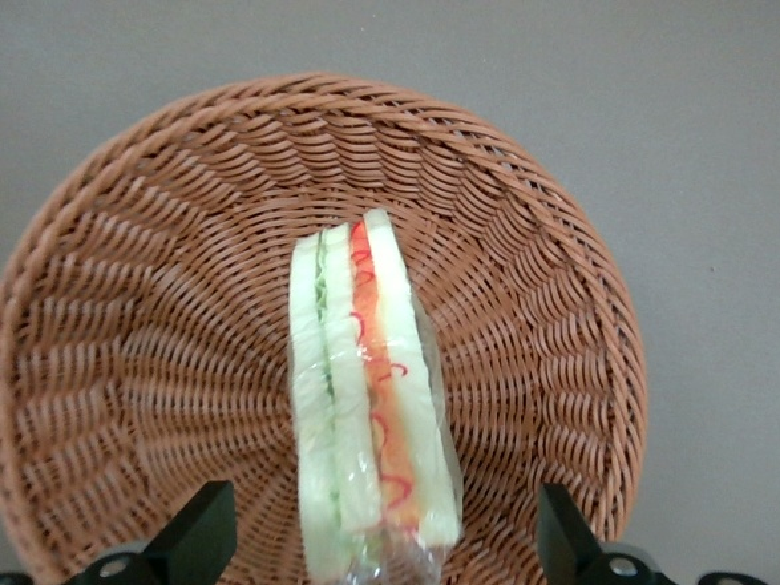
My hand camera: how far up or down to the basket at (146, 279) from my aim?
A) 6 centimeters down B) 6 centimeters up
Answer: B
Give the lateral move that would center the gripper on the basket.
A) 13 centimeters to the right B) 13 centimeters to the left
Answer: B
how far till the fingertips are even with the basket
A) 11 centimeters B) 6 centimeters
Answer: A
